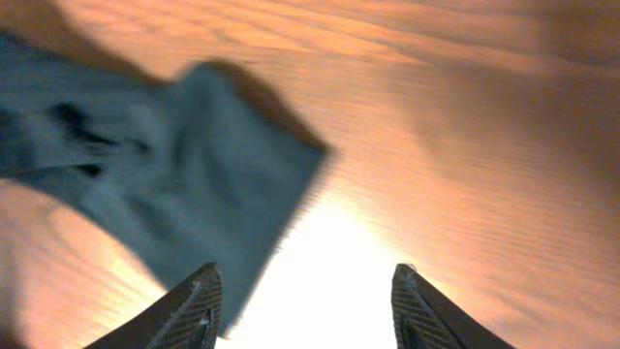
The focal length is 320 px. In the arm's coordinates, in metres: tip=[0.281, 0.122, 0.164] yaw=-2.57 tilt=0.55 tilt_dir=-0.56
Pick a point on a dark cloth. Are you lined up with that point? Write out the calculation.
Dark cloth: at (186, 174)
Going straight down, the gripper lands at: (359, 228)
Error right in the picture ≈ -0.164 m
Error up in the picture ≈ 0.046 m
Picture right, in the arm's axes = (cos(yaw), sin(yaw)) = (cos(-2.57), sin(-2.57)) = (-0.841, -0.541)
Picture up, in the arm's axes = (-sin(yaw), cos(yaw)) = (0.541, -0.841)
Move = error right × picture right + error up × picture up = -0.164 × (-0.841, -0.541) + 0.046 × (0.541, -0.841) = (0.163, 0.050) m
New position = tip + move = (0.281, 0.122) + (0.163, 0.050) = (0.444, 0.172) m
Distance to move = √(0.163² + 0.050²) = 0.170 m
Lined up (within 0.02 m)? 0.170 ≥ 0.02, so no
